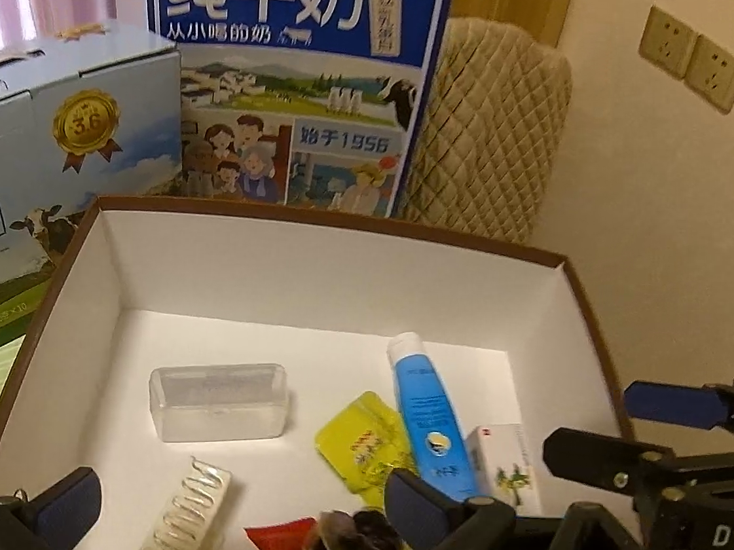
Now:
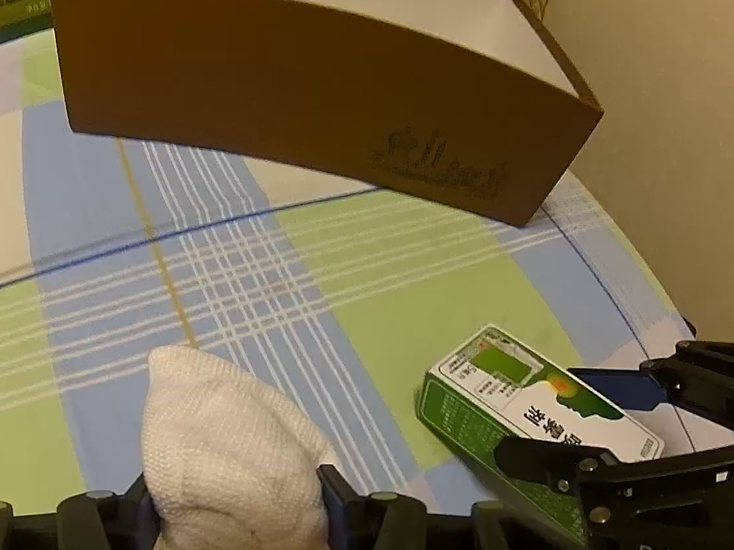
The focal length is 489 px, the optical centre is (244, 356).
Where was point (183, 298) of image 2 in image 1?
out of view
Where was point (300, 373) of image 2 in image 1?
out of view
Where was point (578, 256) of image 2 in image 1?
out of view
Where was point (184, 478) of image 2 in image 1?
out of view
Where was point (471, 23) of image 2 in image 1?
[509, 306]
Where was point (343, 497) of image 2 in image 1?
on the gripper
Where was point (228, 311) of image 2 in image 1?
out of view
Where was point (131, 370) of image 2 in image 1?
out of view
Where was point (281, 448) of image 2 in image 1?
out of view
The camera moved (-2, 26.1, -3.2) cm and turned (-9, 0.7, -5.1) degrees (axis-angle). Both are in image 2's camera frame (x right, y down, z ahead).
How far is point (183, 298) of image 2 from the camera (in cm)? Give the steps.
Same point in image 1: out of view, so can't triangulate
Depth: about 25.4 cm
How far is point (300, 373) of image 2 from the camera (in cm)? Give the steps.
Same point in image 1: out of view, so can't triangulate
Depth: about 24.0 cm
